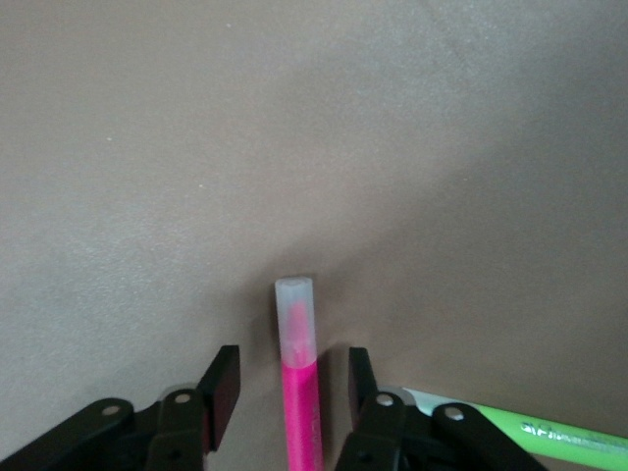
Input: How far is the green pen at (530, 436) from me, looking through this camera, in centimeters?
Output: roughly 17.0 centimeters
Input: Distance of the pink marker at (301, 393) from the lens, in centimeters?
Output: roughly 16.3 centimeters
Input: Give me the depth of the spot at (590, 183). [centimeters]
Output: roughly 16.2 centimeters
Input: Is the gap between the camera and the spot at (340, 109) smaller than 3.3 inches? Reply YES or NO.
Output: NO
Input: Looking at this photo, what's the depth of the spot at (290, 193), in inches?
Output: roughly 6.3 inches
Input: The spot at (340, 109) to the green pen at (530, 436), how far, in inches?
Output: roughly 6.6 inches
